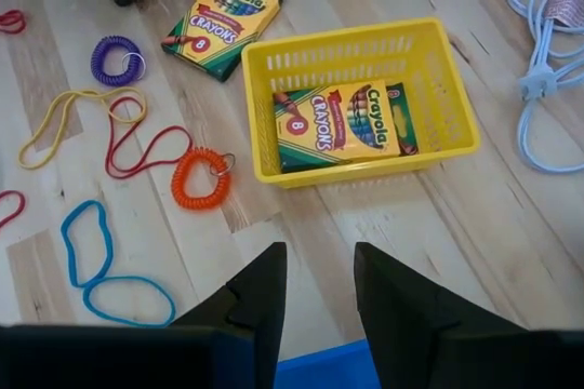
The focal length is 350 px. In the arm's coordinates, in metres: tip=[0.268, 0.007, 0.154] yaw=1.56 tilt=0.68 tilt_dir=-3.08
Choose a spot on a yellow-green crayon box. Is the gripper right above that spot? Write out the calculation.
Yellow-green crayon box: at (335, 123)
Going straight down, the gripper lands at: (314, 290)
Error right in the image: about 0.020 m
Error up in the image: about 0.133 m
Image right, in the arm's axes = (cos(yaw), sin(yaw)) = (cos(1.56), sin(1.56)) = (0.011, 1.000)
Image up, in the arm's axes = (-sin(yaw), cos(yaw)) = (-1.000, 0.011)
Move = error right * image right + error up * image up = 0.020 * (0.011, 1.000) + 0.133 * (-1.000, 0.011) = (-0.133, 0.021) m
Target = tip + move = (0.268, 0.007) + (-0.133, 0.021) = (0.135, 0.028) m
Distance to move = sqrt((-0.133)^2 + 0.021^2) = 0.135 m
Lined up (within 0.02 m)? 0.135 >= 0.02, so no
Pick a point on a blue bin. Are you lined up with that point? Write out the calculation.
Blue bin: at (345, 366)
Going straight down, the gripper lands at: (314, 290)
Error right in the image: about 0.021 m
Error up in the image: about -0.053 m
Image right, in the arm's axes = (cos(yaw), sin(yaw)) = (cos(1.56), sin(1.56)) = (0.011, 1.000)
Image up, in the arm's axes = (-sin(yaw), cos(yaw)) = (-1.000, 0.011)
Move = error right * image right + error up * image up = 0.021 * (0.011, 1.000) + (-0.053) * (-1.000, 0.011) = (0.053, 0.020) m
Target = tip + move = (0.268, 0.007) + (0.053, 0.020) = (0.321, 0.027) m
Distance to move = sqrt(0.053^2 + 0.020^2) = 0.057 m
Lined up (within 0.02 m)? 0.057 >= 0.02, so no
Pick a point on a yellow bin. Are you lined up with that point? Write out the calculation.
Yellow bin: at (398, 50)
Going straight down, the gripper lands at: (314, 290)
Error right in the image: about 0.071 m
Error up in the image: about 0.186 m
Image right, in the arm's axes = (cos(yaw), sin(yaw)) = (cos(1.56), sin(1.56)) = (0.011, 1.000)
Image up, in the arm's axes = (-sin(yaw), cos(yaw)) = (-1.000, 0.011)
Move = error right * image right + error up * image up = 0.071 * (0.011, 1.000) + 0.186 * (-1.000, 0.011) = (-0.185, 0.073) m
Target = tip + move = (0.268, 0.007) + (-0.185, 0.073) = (0.083, 0.080) m
Distance to move = sqrt((-0.185)^2 + 0.073^2) = 0.199 m
Lined up (within 0.02 m)? 0.199 >= 0.02, so no
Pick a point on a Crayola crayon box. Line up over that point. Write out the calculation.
Crayola crayon box: at (223, 25)
Going straight down, the gripper lands at: (314, 290)
Error right in the image: about -0.081 m
Error up in the image: about 0.240 m
Image right, in the arm's axes = (cos(yaw), sin(yaw)) = (cos(1.56), sin(1.56)) = (0.011, 1.000)
Image up, in the arm's axes = (-sin(yaw), cos(yaw)) = (-1.000, 0.011)
Move = error right * image right + error up * image up = -0.081 * (0.011, 1.000) + 0.240 * (-1.000, 0.011) = (-0.241, -0.078) m
Target = tip + move = (0.268, 0.007) + (-0.241, -0.078) = (0.027, -0.071) m
Distance to move = sqrt((-0.241)^2 + (-0.078)^2) = 0.253 m
Lined up to begin with (within 0.02 m)? 0.253 >= 0.02, so no
